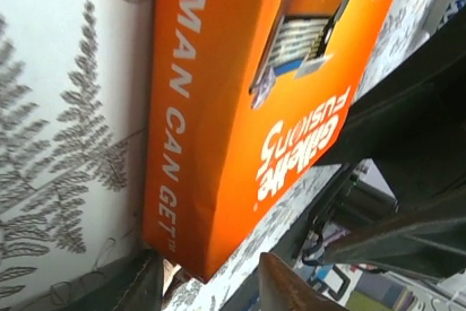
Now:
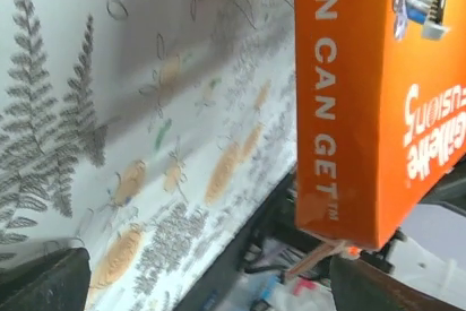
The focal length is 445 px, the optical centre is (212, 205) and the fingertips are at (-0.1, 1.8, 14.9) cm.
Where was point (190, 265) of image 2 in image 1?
[239, 265]
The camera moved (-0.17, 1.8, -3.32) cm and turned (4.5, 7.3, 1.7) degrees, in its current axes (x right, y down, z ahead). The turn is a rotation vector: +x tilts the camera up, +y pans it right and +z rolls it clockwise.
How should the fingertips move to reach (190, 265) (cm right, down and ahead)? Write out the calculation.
In image 1: (239, 265)
Lens distortion: small
With the camera's turn undone = (239, 265) rotated by (-4.5, -7.3, -1.7) degrees = (185, 301)
Disparity in y = 301 - 265 = 36 px
Pixels from centre = 301 - 205 = 96 px
Depth = (focal length * move down - pixels from centre * move ahead) / disparity = (445 * 1.8 - 96 * (-3.32)) / 36 = (801 - (-318.72)) / 36 = 1119.72 / 36 = 31.1 cm
Right of the camera = (x - centre x) * depth / focal length = (190 - 212) * 31.1 / 445 = -1.5 cm
Down from the camera = (y - centre y) * depth / focal length = (265 - 205) * 31.1 / 445 = 4.2 cm
From the fingertips = (right, down, depth) - fingertips = (-1.5, 4.2, 31.1) - (-0.1, 1.8, 14.9) = (-1.4, 2.4, 16.2) cm
If I closed now, would that point be between the fingertips? no
